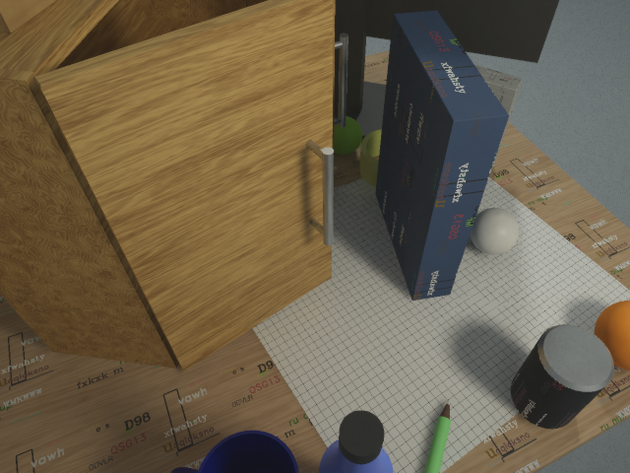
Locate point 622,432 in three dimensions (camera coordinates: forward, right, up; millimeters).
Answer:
(1204, 764, -485)

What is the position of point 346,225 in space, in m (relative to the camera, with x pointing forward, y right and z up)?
(0.754, 0.047, 0.017)

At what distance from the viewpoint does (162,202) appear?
42.2 cm

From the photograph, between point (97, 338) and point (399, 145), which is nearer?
point (97, 338)

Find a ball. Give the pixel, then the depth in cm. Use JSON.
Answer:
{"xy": [494, 231], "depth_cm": 66.4}

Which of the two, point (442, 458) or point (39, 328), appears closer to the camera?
point (442, 458)

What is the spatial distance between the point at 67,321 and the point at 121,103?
12.31 inches

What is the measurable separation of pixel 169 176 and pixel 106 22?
0.377 m

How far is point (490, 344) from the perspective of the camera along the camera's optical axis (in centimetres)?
61.9

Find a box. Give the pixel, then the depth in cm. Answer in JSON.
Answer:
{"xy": [433, 150], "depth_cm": 50.1}

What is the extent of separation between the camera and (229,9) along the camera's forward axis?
73.1cm

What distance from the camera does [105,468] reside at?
0.542 m

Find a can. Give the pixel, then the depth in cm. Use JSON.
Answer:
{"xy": [561, 375], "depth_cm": 47.4}

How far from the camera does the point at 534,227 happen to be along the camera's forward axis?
743mm

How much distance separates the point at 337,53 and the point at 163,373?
1.859 ft

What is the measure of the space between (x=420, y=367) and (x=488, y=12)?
1.731 feet

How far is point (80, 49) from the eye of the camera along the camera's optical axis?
0.617 meters

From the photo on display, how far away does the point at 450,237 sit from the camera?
0.571 meters

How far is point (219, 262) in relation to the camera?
517 mm

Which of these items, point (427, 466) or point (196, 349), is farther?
point (196, 349)
